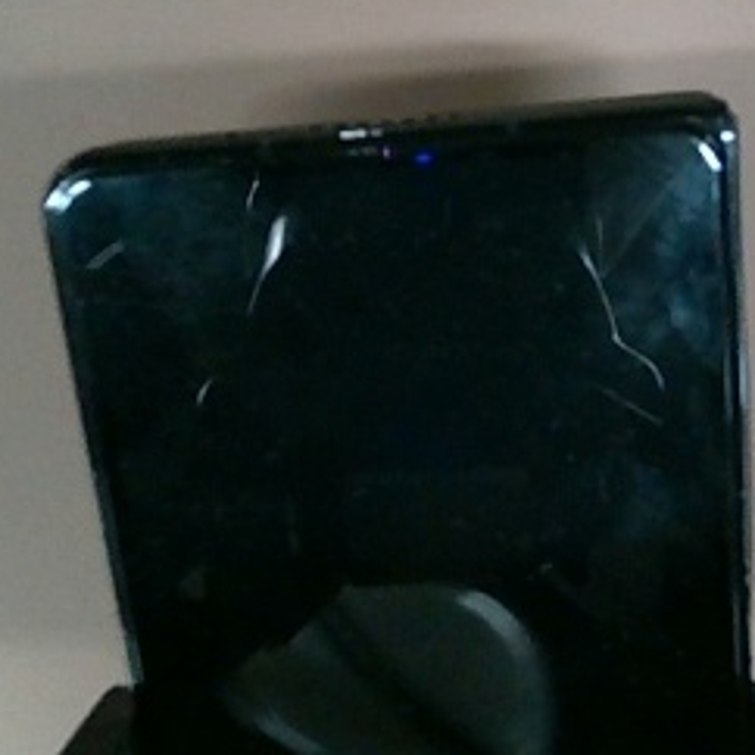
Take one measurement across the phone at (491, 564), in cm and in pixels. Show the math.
Real size ≈ 6.5 cm
Edge pixels: (121, 595), (746, 543)
Size in the image = √((746 − 121)² + (595 − 543)²) = 627 px
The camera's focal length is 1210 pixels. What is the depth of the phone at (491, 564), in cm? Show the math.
Depth = focal length × real size ÷ size in the image = 1210 × 6.5 ÷ 627 = 12.5 cm
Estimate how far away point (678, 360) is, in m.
0.120
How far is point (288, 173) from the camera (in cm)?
11.5
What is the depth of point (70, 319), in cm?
11.9
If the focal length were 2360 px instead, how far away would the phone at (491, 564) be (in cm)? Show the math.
Depth = focal length × real size ÷ size in the image = 2360 × 6.5 ÷ 627 = 24.5 cm
